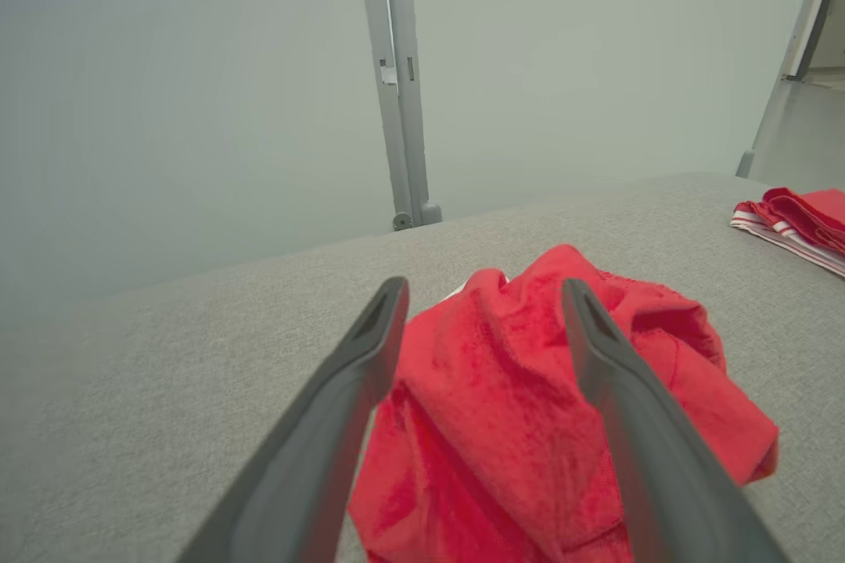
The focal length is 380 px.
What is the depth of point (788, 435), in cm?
21.0
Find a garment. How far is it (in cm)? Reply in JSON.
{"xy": [485, 485], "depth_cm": 13.6}
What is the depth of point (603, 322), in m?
0.087
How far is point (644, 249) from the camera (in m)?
0.367
